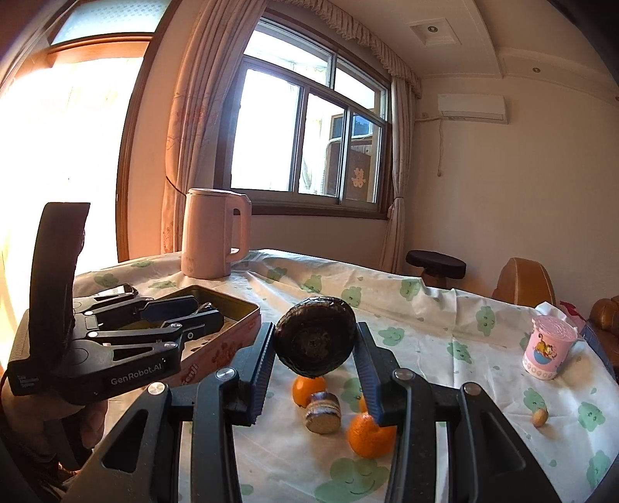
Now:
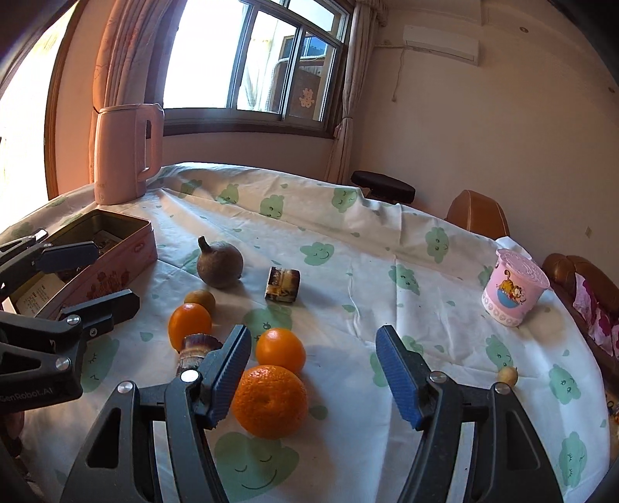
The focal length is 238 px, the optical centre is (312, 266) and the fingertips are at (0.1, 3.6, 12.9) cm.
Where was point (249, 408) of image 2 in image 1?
[364, 435]
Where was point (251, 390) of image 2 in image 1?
[366, 424]
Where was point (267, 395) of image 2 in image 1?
[377, 427]
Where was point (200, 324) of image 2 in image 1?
[321, 386]
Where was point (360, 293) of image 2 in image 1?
[426, 365]
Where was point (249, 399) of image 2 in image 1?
[365, 429]
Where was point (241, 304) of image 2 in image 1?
[341, 374]
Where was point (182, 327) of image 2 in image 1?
[307, 387]
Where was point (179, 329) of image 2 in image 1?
[305, 389]
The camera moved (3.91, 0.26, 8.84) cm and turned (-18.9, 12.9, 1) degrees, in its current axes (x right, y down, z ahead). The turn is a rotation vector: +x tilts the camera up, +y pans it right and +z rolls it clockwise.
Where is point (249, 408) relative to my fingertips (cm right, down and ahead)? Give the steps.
In image 1: (364, 435)
Lens distortion: too large to triangulate
Estimated depth ≈ 11.0 cm
Right of the camera ≈ -3.4 cm
Down from the camera ≈ 7.7 cm
Offset = (right, down, depth) − fingertips = (-3.4, 7.7, 11.0) − (0.1, 3.6, 12.9) = (-3.5, 4.1, -1.9) cm
Between the fingers? no
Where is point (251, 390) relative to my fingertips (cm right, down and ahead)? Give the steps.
In image 1: (366, 424)
Lens distortion: too large to triangulate
Estimated depth ≈ 11.5 cm
Right of the camera ≈ -3.3 cm
Down from the camera ≈ 6.8 cm
Offset = (right, down, depth) − fingertips = (-3.3, 6.8, 11.5) − (0.1, 3.6, 12.9) = (-3.4, 3.2, -1.4) cm
Between the fingers? no
